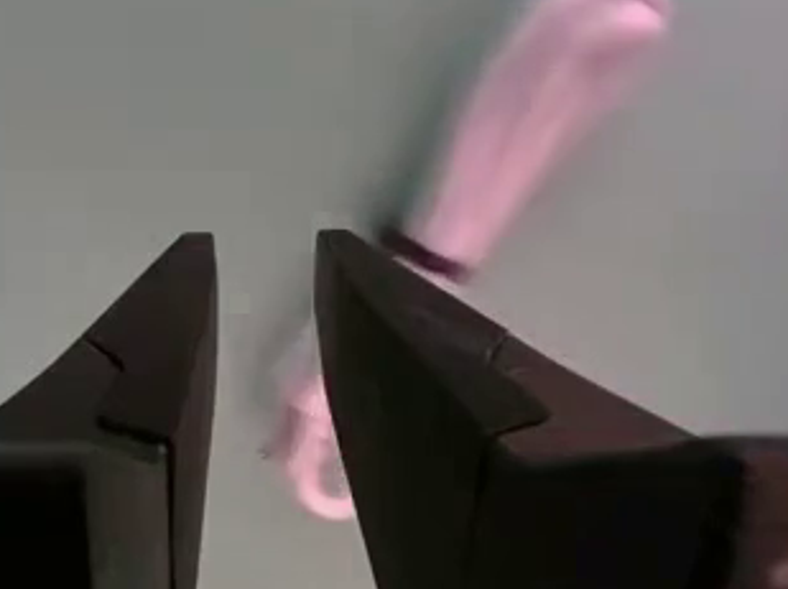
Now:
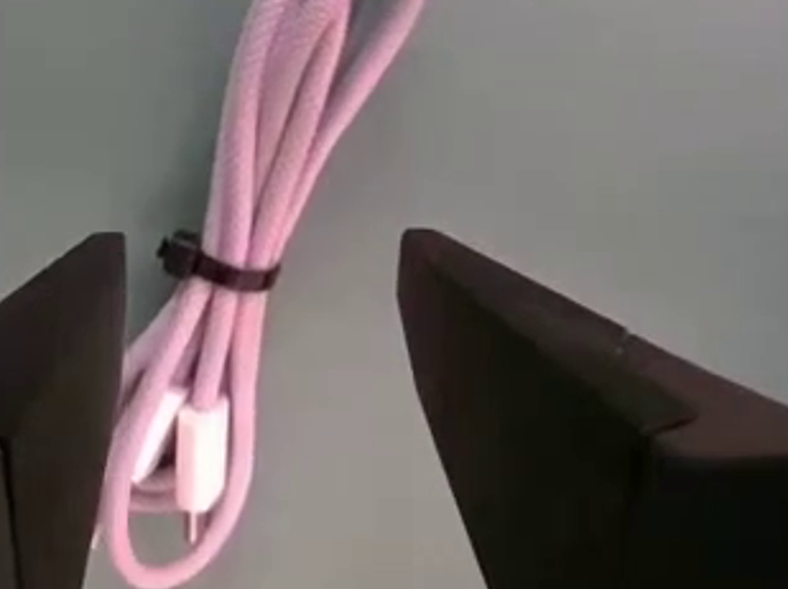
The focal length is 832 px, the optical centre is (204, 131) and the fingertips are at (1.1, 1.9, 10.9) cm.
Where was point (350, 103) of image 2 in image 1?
[568, 135]
